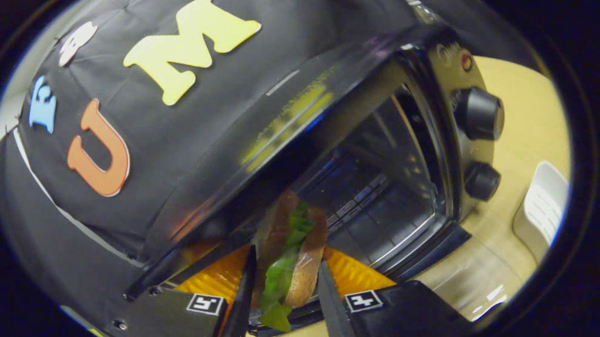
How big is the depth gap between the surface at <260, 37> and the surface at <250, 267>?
About 300 millimetres
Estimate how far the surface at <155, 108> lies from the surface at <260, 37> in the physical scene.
About 356 millimetres
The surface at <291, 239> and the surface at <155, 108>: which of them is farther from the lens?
The surface at <155, 108>
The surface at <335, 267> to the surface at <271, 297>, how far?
About 45 millimetres
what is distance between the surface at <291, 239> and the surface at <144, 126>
About 536 millimetres
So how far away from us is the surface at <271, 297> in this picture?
About 95 millimetres
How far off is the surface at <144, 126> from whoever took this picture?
About 397 millimetres
